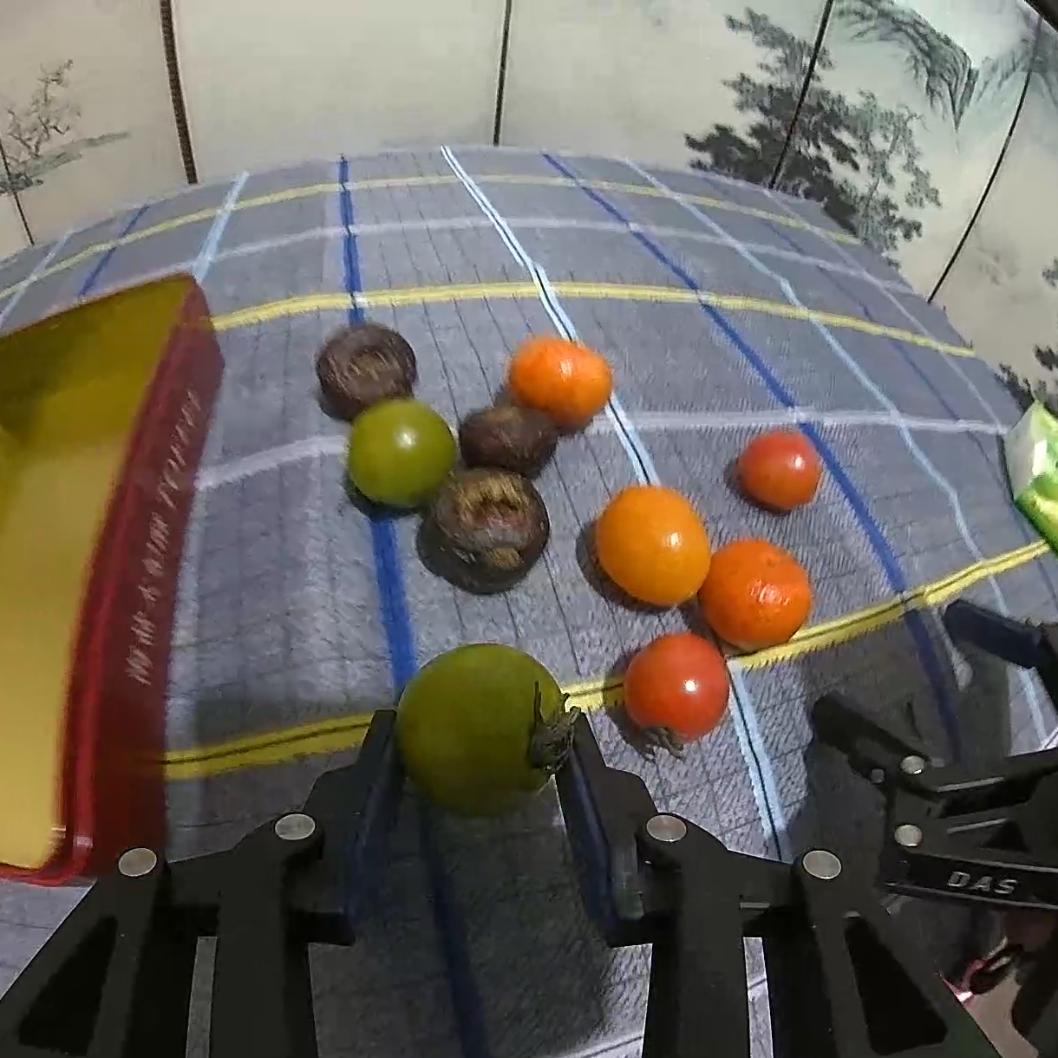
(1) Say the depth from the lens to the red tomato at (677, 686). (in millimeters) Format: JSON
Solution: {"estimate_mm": 131}
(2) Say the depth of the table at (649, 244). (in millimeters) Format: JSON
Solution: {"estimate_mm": 315}
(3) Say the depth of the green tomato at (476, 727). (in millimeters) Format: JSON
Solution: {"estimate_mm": 104}
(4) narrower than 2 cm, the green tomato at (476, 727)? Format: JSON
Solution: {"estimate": false}
